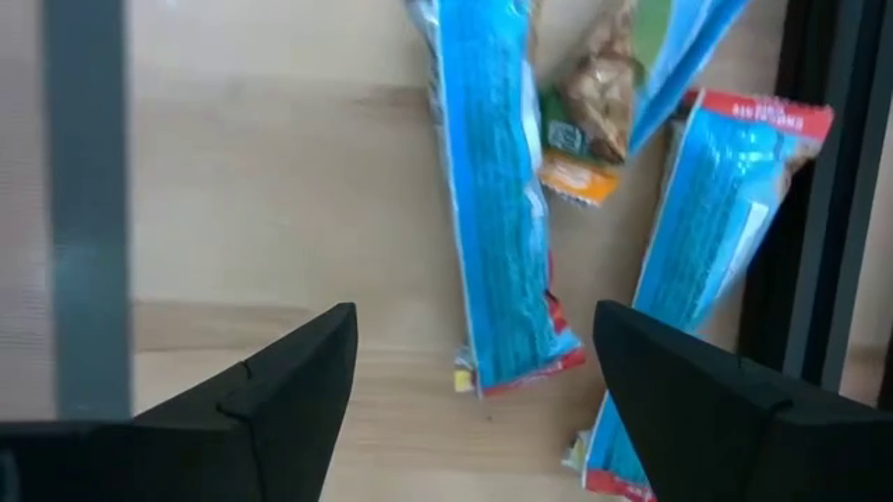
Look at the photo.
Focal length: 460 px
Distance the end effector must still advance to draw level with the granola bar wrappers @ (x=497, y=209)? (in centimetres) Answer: Something like 2.3 centimetres.
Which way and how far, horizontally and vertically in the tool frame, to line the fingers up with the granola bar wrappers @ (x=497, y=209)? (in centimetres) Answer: Move 0.4 centimetres right and 2.2 centimetres up.
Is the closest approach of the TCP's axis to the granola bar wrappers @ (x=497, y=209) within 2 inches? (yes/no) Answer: yes
